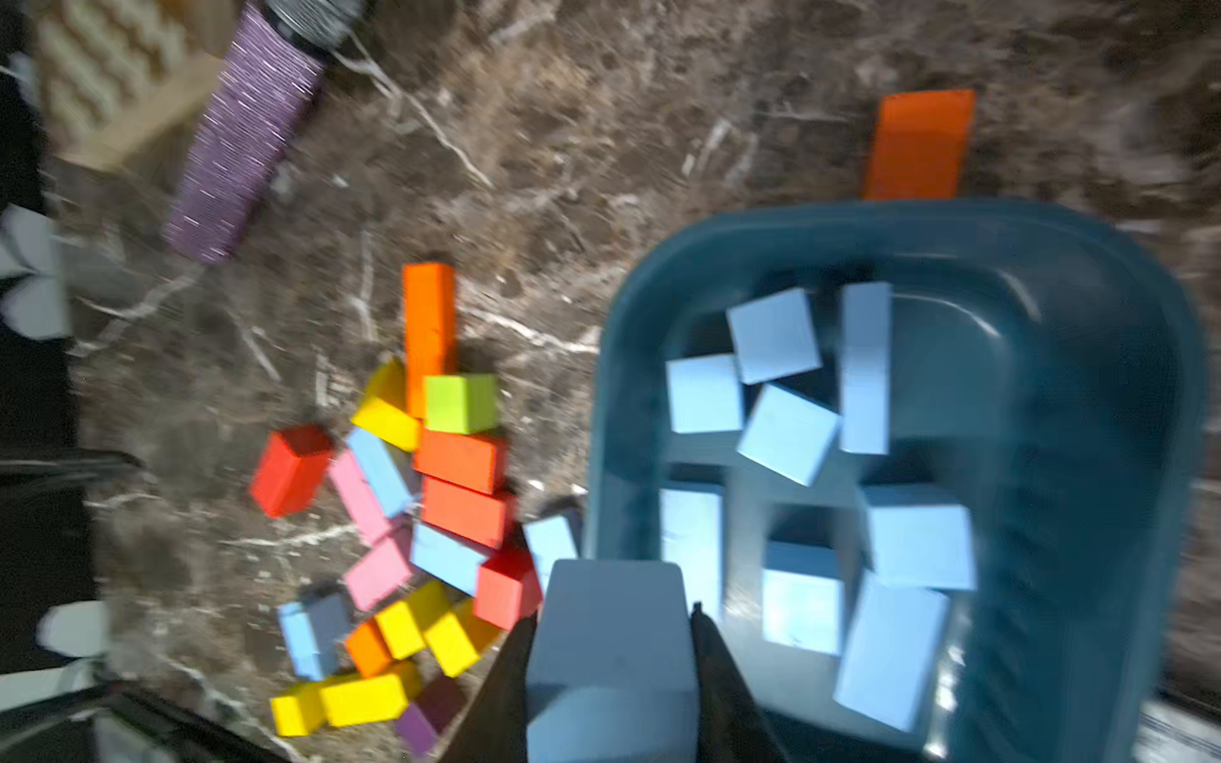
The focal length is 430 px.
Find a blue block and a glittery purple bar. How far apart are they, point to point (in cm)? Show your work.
Blue block: at (790, 427), depth: about 17.3 cm
Glittery purple bar: at (269, 81), depth: about 27.3 cm
Gap across the image: about 35.1 cm
Depth gap = 27.3 - 17.3 = 10.0 cm
Total distance = sqrt(gap across the image^2 + depth gap^2) = sqrt(35.1^2 + 10.0^2) = 36.5 cm
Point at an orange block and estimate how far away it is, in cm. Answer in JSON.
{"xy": [922, 133], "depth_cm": 16.3}
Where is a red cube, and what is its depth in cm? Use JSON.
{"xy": [294, 462], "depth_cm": 30.1}
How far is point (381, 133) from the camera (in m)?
0.28
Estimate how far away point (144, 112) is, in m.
0.35
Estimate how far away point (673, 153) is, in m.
0.21
